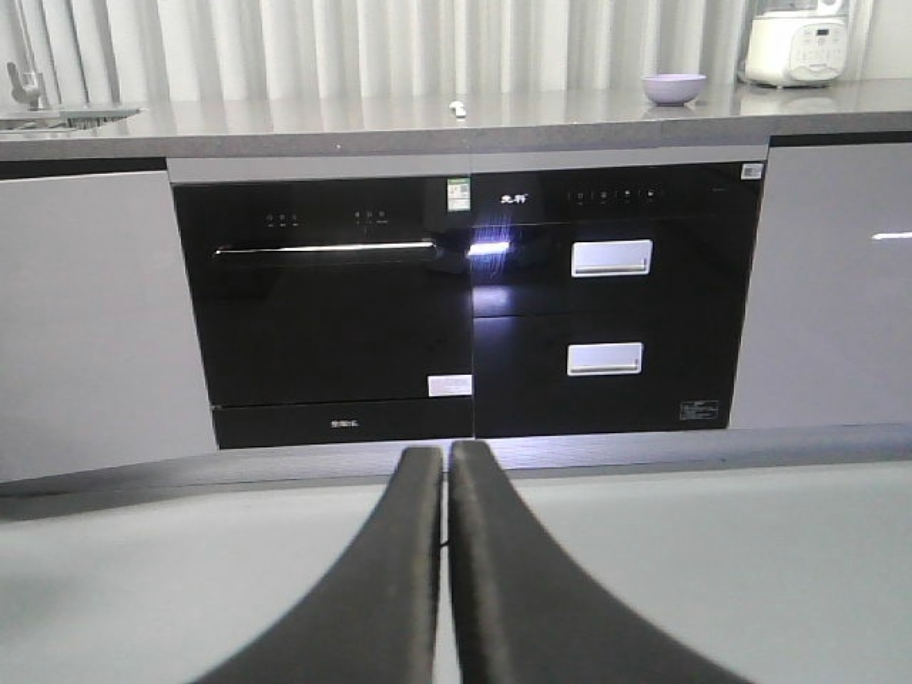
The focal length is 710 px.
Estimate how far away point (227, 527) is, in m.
1.510
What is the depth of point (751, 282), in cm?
145.2
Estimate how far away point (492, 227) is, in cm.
138.9
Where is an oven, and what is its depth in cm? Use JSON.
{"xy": [328, 299], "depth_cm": 143.9}
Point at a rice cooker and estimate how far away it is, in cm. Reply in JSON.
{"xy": [798, 50], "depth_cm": 163.1}
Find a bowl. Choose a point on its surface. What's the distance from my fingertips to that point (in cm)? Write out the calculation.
Where the fingertips would meet: at (440, 489), depth ≈ 12.0 cm
Bowl: at (673, 89), depth ≈ 152.7 cm
Ahead = object depth - fingertip depth = 152.7 - 12.0 = 140.7 cm
Right of the fingertips ≈ 50.3 cm
Down from the fingertips ≈ -51.0 cm
Distance = √(ahead² + right² + down²) = √(140.7² + 50.3² + (-51.0)²) = 157.9 cm
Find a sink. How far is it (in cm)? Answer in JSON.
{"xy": [59, 117], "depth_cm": 170.3}
